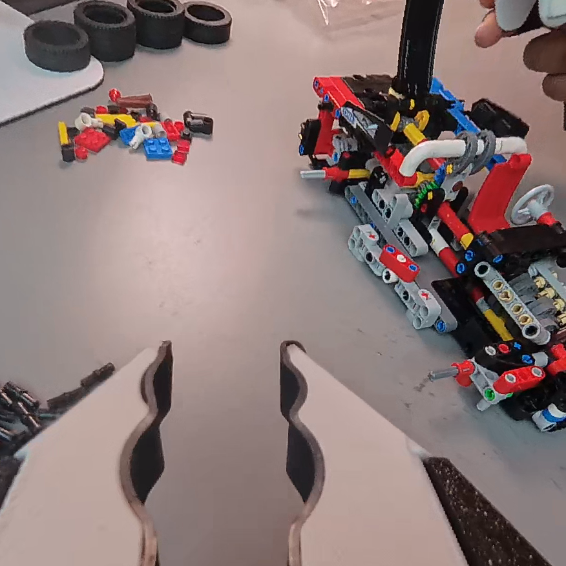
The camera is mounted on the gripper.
In three-dimensional space, how far apart are the grey worktop at (186, 255) and the brick car chassis at (468, 249)? 0.144 m
please estimate depth for the brick car chassis at (468, 249) 0.277 m
What depth does the camera see the grey worktop at (186, 255) at? 0.289 m
